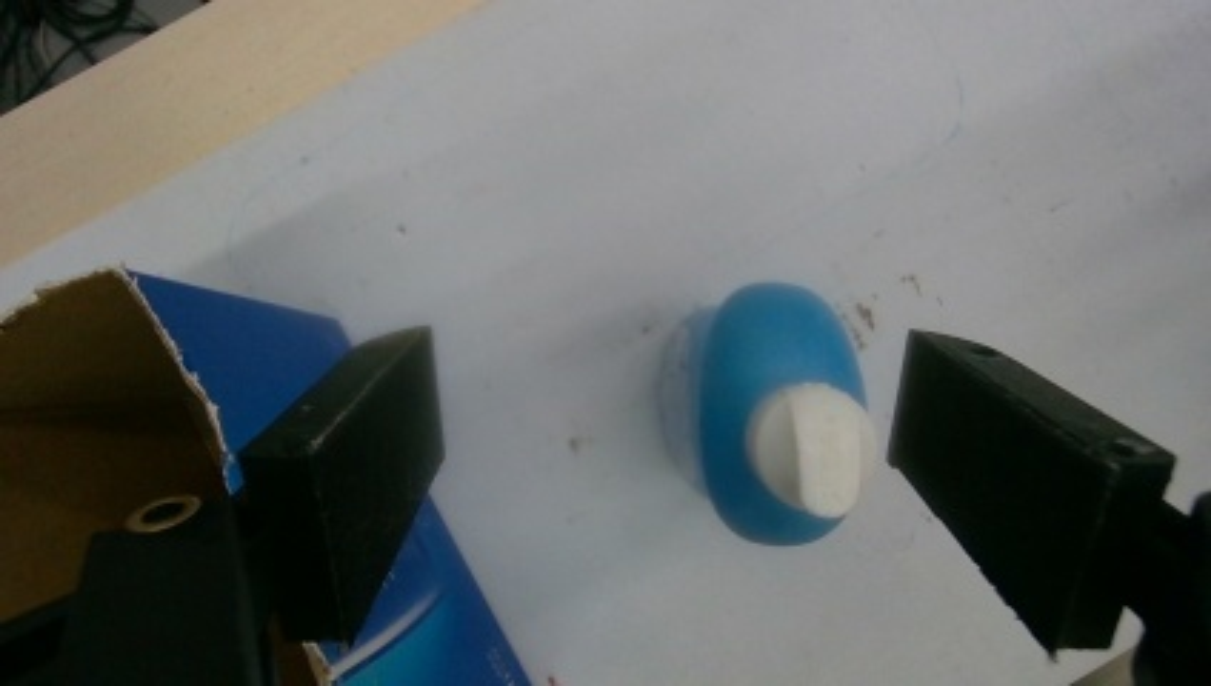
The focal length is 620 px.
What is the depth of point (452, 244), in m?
0.35
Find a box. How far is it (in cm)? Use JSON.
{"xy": [152, 364], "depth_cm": 27.7}
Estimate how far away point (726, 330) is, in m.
0.20
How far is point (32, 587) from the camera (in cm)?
21.9
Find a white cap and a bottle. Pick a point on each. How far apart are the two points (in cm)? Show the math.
White cap: pixel (809, 424), depth ≈ 15.6 cm
Bottle: pixel (764, 393), depth ≈ 17.4 cm
Gap across the image ≈ 1.0 cm
Depth gap = 17.4 - 15.6 = 1.8 cm
Distance = √(gap across the image² + depth gap²) = √(1.0² + 1.8²) = 2.1 cm
